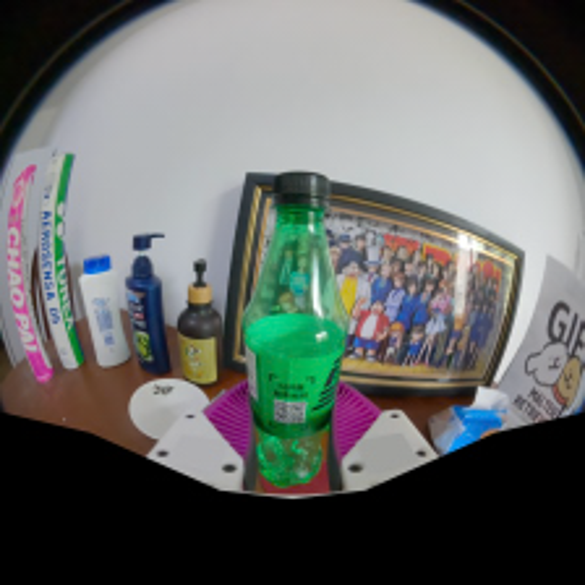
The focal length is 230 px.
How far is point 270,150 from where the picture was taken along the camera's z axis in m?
0.38

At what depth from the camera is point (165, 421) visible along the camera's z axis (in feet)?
0.67

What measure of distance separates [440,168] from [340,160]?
0.699 feet

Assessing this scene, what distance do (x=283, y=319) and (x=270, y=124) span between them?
43.9 centimetres

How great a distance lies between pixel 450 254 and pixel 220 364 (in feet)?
1.49

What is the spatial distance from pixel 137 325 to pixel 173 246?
0.698ft

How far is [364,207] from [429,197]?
16.1cm

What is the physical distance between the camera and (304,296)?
9.1cm

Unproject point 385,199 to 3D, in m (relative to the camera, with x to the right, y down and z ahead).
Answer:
(0.147, -0.146, 0.322)

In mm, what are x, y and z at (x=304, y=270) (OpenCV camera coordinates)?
(5, -9, 92)

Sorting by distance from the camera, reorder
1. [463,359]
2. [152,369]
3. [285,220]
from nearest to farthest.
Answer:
[285,220] < [152,369] < [463,359]

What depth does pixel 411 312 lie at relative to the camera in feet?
1.19

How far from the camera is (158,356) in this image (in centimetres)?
33.2

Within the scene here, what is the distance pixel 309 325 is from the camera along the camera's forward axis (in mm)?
90

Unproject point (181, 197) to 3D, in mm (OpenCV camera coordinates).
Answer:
(-241, -204, 421)

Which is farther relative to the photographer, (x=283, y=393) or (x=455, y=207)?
(x=455, y=207)

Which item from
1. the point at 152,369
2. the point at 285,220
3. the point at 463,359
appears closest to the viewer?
the point at 285,220

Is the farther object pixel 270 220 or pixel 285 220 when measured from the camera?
pixel 270 220

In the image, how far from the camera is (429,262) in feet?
1.15

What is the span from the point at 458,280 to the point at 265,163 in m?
0.43

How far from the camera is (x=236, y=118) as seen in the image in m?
0.36

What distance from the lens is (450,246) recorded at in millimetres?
341
